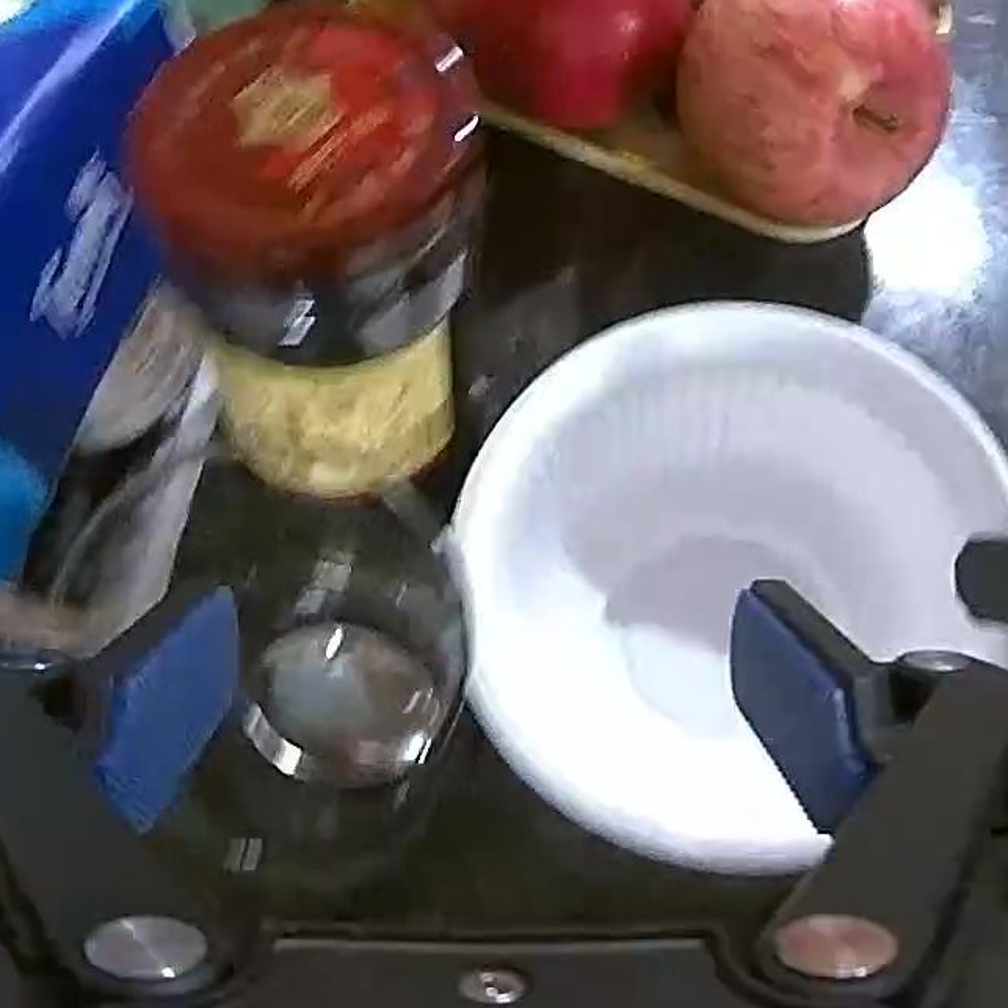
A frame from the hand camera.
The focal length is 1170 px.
I'm wondering whether the red-lidded jar is less wide than 12 cm. Answer: yes
Figure out whether the large white bowl or the red-lidded jar is nearer the camera. Answer: the red-lidded jar
